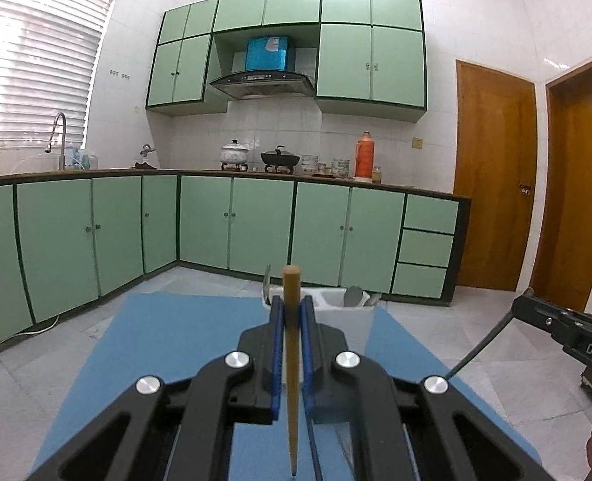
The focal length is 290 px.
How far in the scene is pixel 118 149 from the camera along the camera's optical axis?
76.61 inches

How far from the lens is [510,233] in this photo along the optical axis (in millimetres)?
2096

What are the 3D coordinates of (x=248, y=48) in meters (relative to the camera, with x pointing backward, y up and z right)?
(-2.014, 1.631, -0.402)

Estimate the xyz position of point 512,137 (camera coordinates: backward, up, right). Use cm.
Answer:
(-191.7, 91.7, 196.2)

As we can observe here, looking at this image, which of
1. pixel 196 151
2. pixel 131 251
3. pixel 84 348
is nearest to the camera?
pixel 84 348

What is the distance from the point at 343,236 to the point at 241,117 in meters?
1.483

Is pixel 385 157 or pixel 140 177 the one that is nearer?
pixel 140 177

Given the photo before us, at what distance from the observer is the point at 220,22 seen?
184.1cm

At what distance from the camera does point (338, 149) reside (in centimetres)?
231.0

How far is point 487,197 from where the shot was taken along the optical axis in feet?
6.863

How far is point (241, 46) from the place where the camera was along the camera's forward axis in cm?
216.5

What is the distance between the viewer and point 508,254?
2.135 meters

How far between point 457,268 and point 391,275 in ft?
1.577

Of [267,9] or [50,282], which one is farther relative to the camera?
[267,9]

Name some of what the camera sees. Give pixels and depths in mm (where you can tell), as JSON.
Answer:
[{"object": "blue table mat", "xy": [177, 348], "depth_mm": 412}, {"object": "long tan wooden chopstick", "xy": [291, 376]}, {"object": "white plastic utensil holder", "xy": [350, 316], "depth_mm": 353}]

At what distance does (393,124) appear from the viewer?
216.2 centimetres

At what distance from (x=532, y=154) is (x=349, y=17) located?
2.009m

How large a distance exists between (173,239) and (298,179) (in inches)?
43.19
